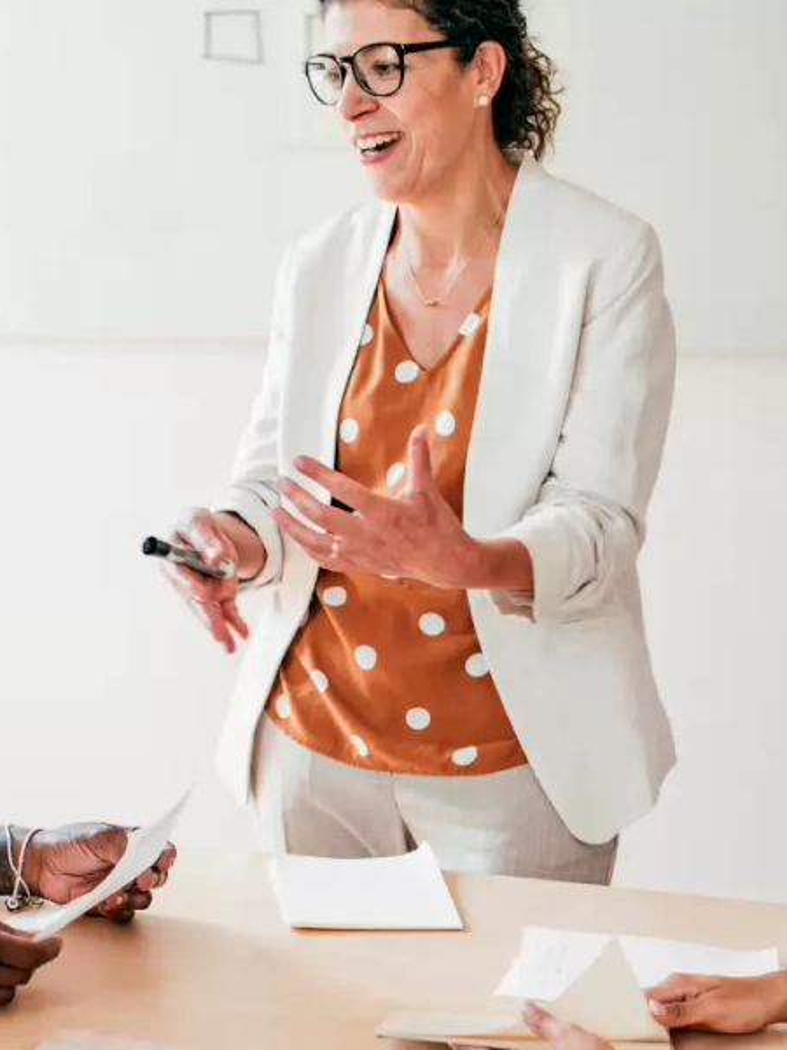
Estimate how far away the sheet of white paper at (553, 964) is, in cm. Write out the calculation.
Edges: (493, 994), (613, 937)
Physical span ~ 11.9 cm
Span in the image = sqrt((613 - 493)**2 + (994 - 937)**2) = 133 px
Focal length ~ 2110 px
Depth = focal length * physical span / span in the image = 2110 * 11.9 / 133 = 188.8 cm
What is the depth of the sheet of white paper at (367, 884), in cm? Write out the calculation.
Edges: (272, 888), (451, 888)
Physical span ~ 17.4 cm
Span in the image = 451 - 272 = 179 px
Depth = focal length * physical span / span in the image = 2110 * 17.4 / 179 = 205.1 cm
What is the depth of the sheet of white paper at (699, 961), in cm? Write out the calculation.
Edges: (629, 961), (781, 963)
Physical span ~ 13.6 cm
Span in the image = sqrt((781 - 629)**2 + (963 - 961)**2) = 152 px
Depth = focal length * physical span / span in the image = 2110 * 13.6 / 152 = 188.8 cm
